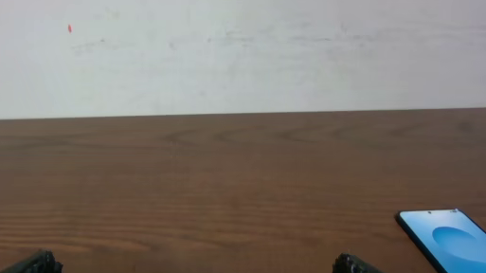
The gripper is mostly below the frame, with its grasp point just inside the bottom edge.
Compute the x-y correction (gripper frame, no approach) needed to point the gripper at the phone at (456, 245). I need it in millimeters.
right 258mm, down 138mm
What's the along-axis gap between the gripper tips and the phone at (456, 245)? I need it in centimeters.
16.6cm
